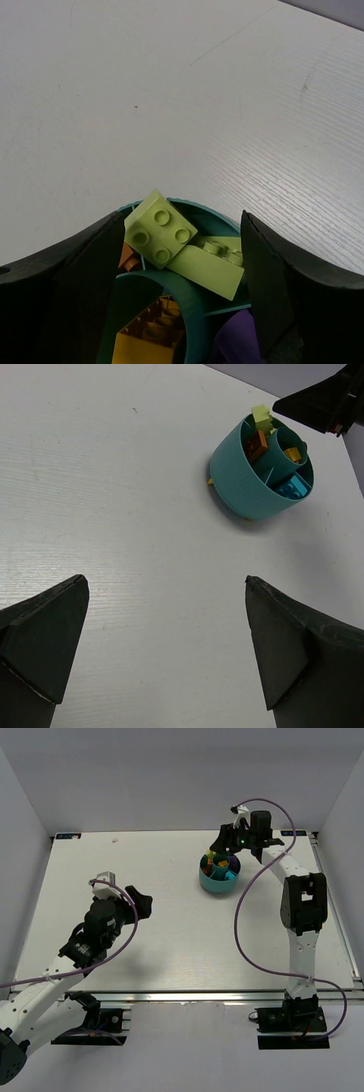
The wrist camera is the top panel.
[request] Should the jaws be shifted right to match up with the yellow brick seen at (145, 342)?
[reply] no
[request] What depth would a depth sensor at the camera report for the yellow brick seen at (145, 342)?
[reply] The yellow brick seen at (145, 342) has a depth from the camera of 15.0 centimeters.
